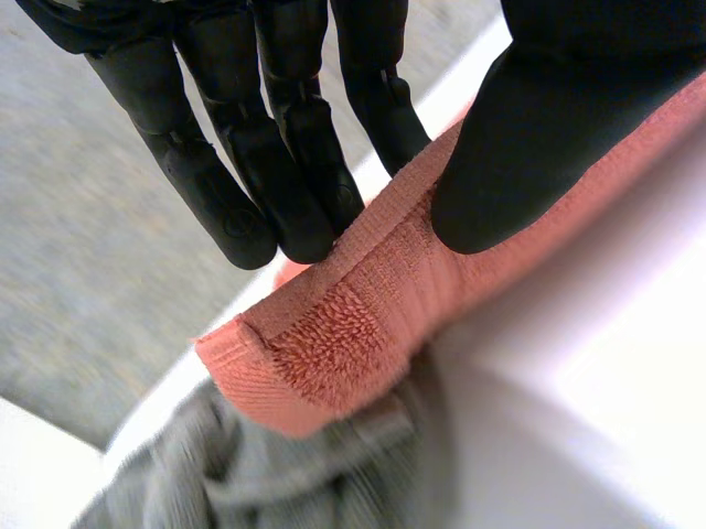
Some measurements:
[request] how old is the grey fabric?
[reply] i can't tell its age from a photo.
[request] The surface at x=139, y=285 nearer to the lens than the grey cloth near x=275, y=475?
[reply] no
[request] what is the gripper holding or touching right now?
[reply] a reddish-orange terry cloth
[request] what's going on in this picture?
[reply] a black robotic hand is at the edge of a reddish-orange terry cloth on a white surface, with some grey fabric next to it and a blurry grey floor beyond.
